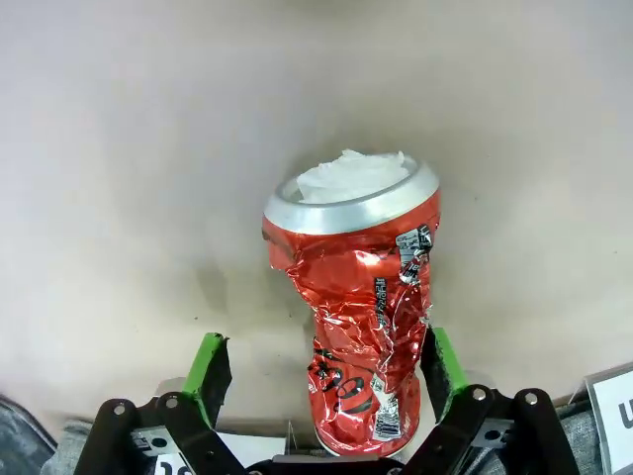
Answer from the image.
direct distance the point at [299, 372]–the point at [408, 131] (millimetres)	129
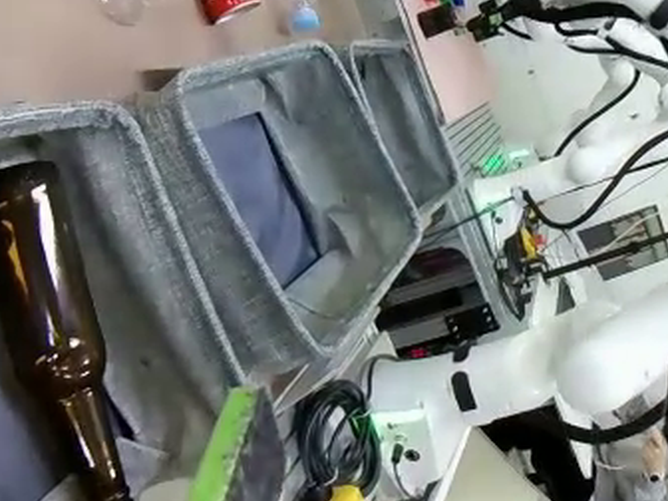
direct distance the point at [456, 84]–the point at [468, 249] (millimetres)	544
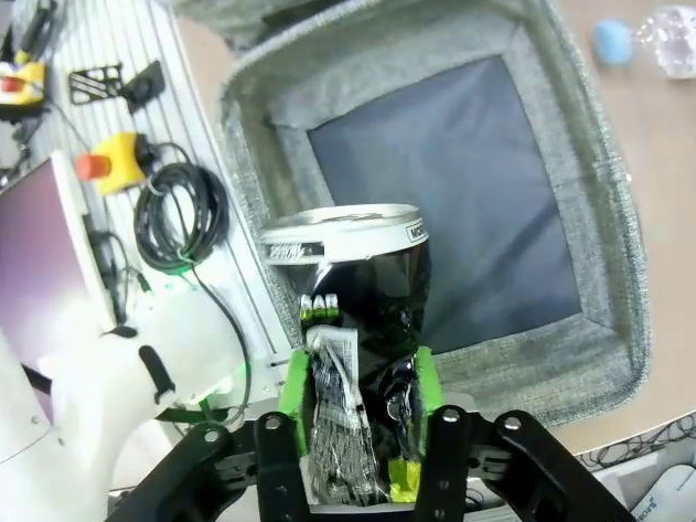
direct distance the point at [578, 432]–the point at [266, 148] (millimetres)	356
